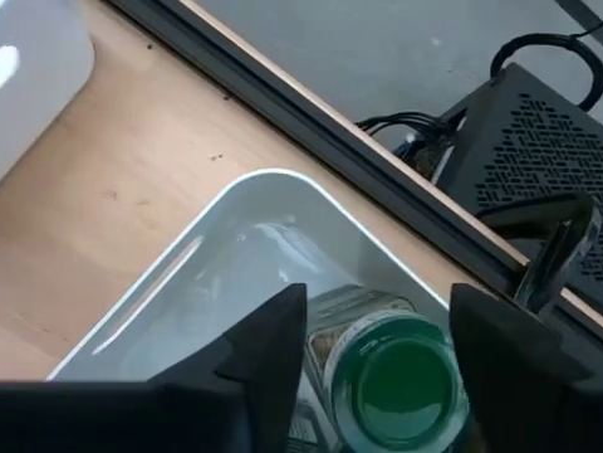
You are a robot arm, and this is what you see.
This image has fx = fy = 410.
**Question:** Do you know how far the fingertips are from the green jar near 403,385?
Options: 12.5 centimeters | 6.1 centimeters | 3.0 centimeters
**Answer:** 3.0 centimeters

